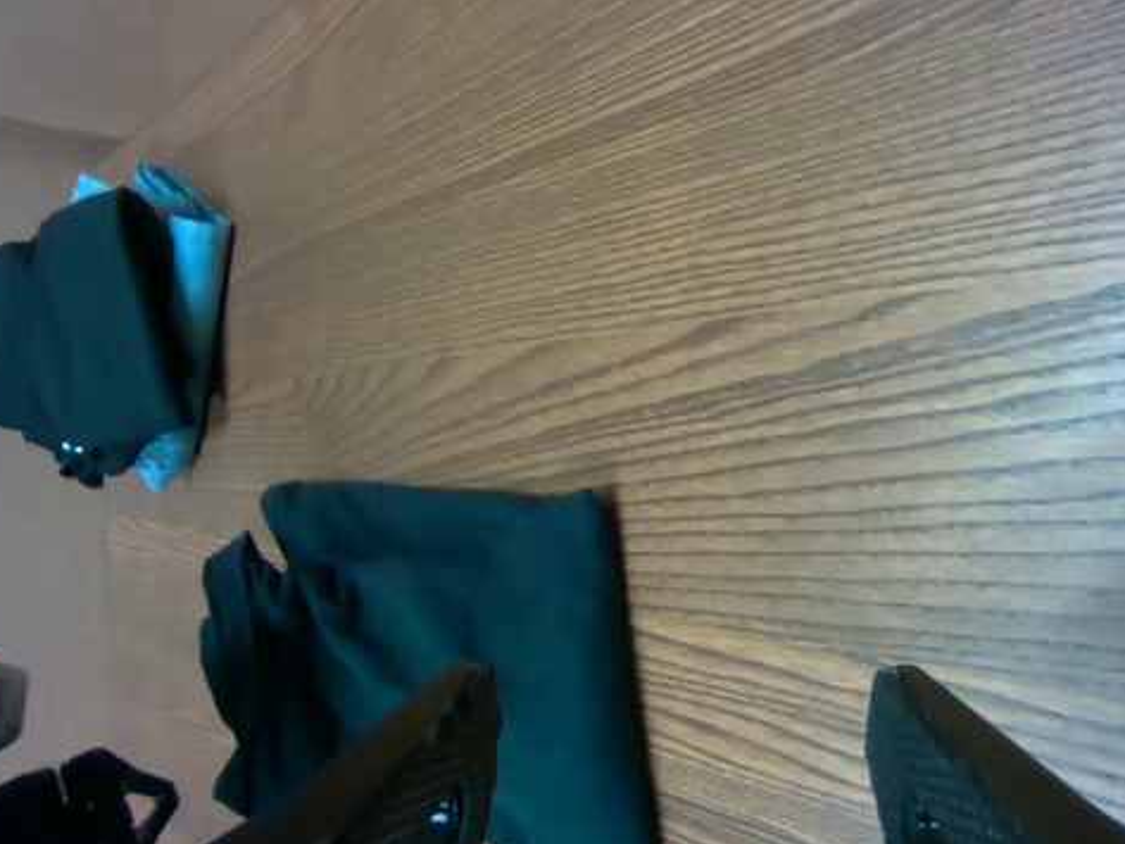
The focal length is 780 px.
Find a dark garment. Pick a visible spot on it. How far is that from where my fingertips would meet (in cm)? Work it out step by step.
Where the fingertips would meet: pixel (679, 706), depth ≈ 9.5 cm
Dark garment: pixel (86, 381), depth ≈ 58.1 cm
Forward = object depth - fingertip depth = 58.1 - 9.5 = 48.6 cm
Right of the fingertips ≈ -45.1 cm
Down from the fingertips ≈ -6.6 cm
Distance = √(forward² + right² + down²) = √(48.6² + (-45.1)² + (-6.6)²) = 66.6 cm
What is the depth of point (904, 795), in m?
0.083
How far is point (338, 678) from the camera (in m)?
0.438
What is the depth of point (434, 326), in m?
0.420
